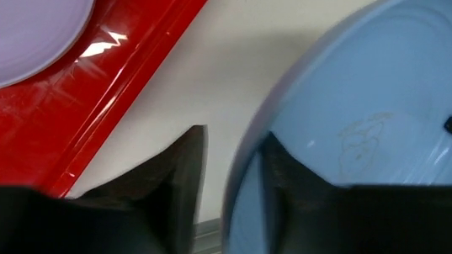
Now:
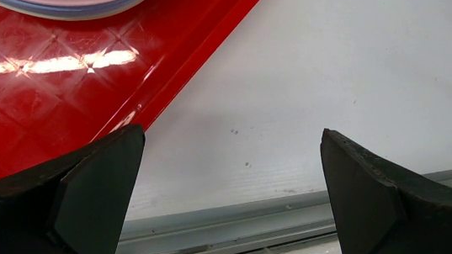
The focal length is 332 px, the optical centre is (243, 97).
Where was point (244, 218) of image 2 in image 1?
[198, 234]
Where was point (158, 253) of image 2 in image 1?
out of view
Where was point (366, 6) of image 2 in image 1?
[307, 19]
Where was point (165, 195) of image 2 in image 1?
hidden
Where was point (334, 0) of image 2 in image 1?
[271, 18]
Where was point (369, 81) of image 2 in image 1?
hidden
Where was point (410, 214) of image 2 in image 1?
on the gripper
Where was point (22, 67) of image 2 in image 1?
out of view
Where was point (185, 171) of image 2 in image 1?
hidden
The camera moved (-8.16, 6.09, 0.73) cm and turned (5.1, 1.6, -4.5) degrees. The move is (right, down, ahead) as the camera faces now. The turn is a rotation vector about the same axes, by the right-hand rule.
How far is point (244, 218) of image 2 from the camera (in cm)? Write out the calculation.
Same point in image 1: (198, 234)
Lens distortion: small
Corrected for the turn = (198, 234) rotated by (-5.1, -1.6, 4.5) degrees = (174, 266)
Disparity in x = 174 − 244 = -70 px
Pixels from centre = 174 − 243 = -69 px
Depth = (focal length × move right − pixels from centre × move ahead) ÷ disparity = (332 × (-8.16) − (-69) × 0.73) ÷ (-70) = (-2709.12 − (-50.37)) ÷ (-70) = -2658.75 ÷ (-70) = 38.0 cm
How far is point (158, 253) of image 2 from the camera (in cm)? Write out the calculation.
Same point in image 1: out of view, so can't triangulate
Depth by eye ≈ 34.9 cm
